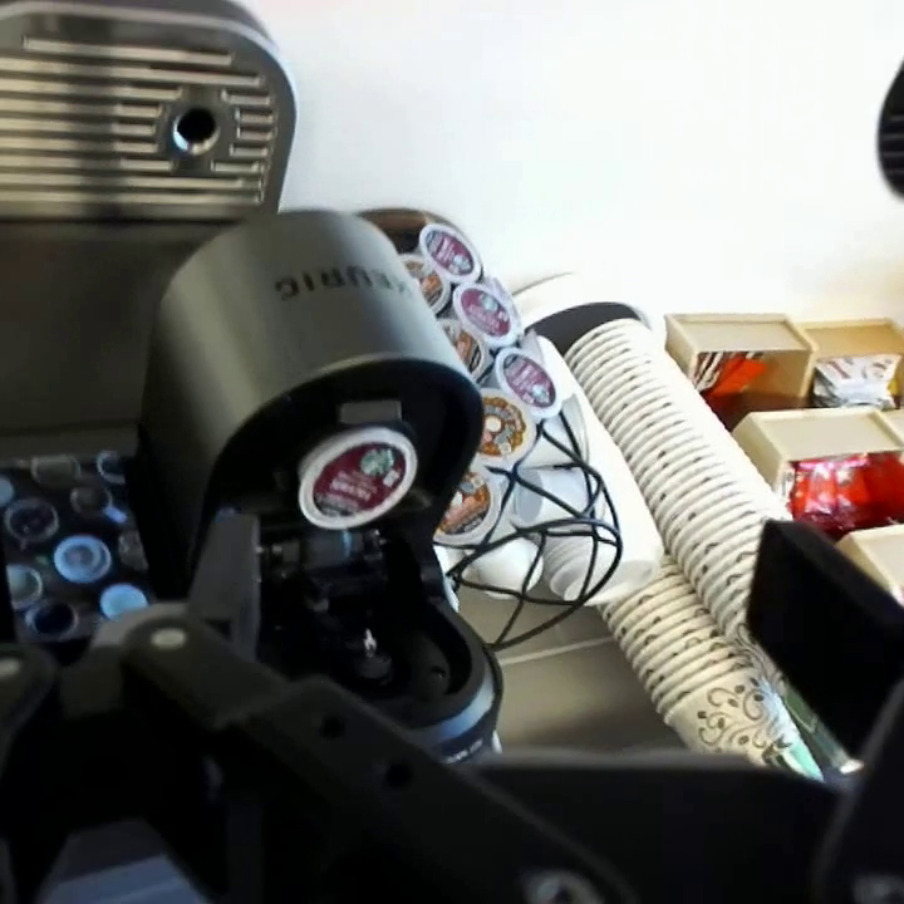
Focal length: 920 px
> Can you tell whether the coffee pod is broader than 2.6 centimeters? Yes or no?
yes
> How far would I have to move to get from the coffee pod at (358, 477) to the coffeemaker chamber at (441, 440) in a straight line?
4.7 centimeters
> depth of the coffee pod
36.4 centimeters
